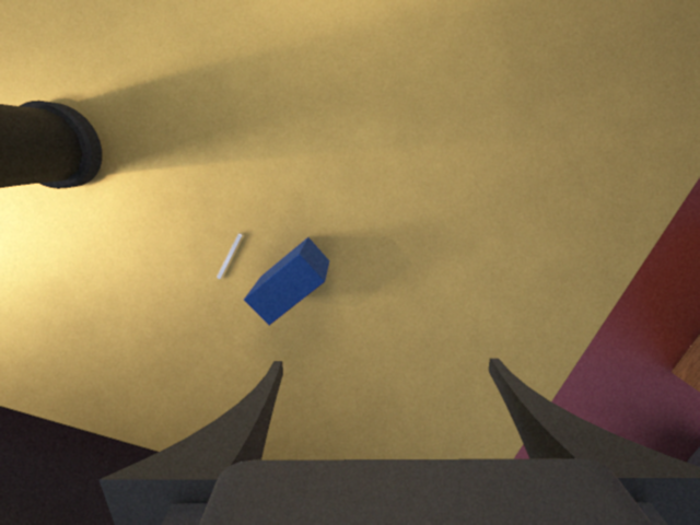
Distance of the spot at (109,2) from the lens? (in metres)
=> I'd estimate 0.352 m.
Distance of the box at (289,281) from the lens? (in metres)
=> I'd estimate 0.362 m.
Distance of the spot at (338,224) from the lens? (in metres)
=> I'd estimate 0.417 m.
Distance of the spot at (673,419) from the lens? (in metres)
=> I'd estimate 1.579 m.
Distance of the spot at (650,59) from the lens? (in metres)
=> I'd estimate 0.361 m.
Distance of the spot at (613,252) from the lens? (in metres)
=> I'd estimate 0.423 m.
